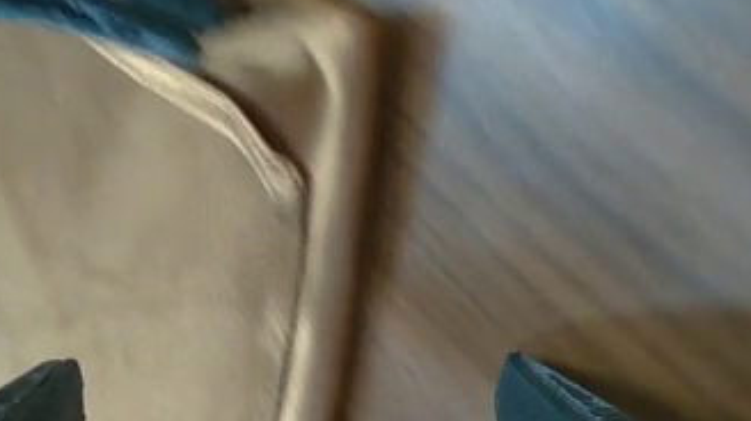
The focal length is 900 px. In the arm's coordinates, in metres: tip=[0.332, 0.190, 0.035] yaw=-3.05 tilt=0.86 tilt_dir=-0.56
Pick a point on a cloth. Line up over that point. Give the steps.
Cloth: pixel (108, 209)
Going straight down, the gripper lands at: (392, 323)
Offset right in the image ≈ -0.086 m
Offset up in the image ≈ 0.003 m
Image right, in the arm's axes = (cos(yaw), sin(yaw)) = (cos(-3.05), sin(-3.05)) = (-0.996, -0.091)
Image up, in the arm's axes = (-sin(yaw), cos(yaw)) = (0.091, -0.996)
Move = offset right × image right + offset up × image up = -0.086 × (-0.996, -0.091) + 0.003 × (0.091, -0.996) = (0.086, 0.005) m
Goal = tip + move = (0.332, 0.190) + (0.086, 0.005) = (0.418, 0.195) m
Distance to move = √(0.086² + 0.005²) = 0.086 m
Lined up before moving (within 0.02 m)? 0.086 ≥ 0.02, so no
